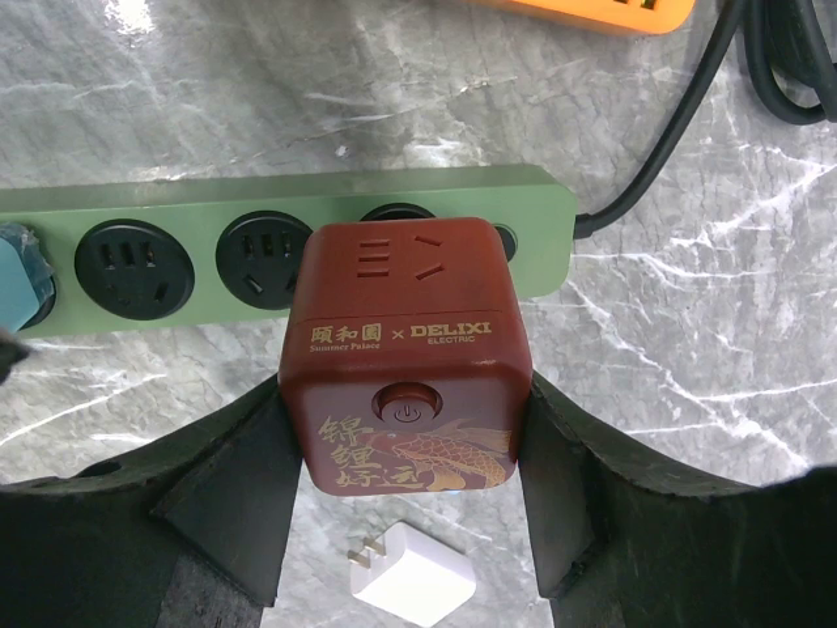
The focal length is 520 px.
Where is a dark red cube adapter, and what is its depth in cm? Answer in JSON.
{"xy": [406, 369], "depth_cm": 11.0}
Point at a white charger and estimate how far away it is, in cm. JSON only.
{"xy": [408, 575], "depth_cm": 28.2}
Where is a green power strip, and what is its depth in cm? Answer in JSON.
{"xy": [521, 199], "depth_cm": 18.5}
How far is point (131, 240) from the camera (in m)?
0.166
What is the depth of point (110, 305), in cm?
17.5
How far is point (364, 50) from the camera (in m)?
0.179
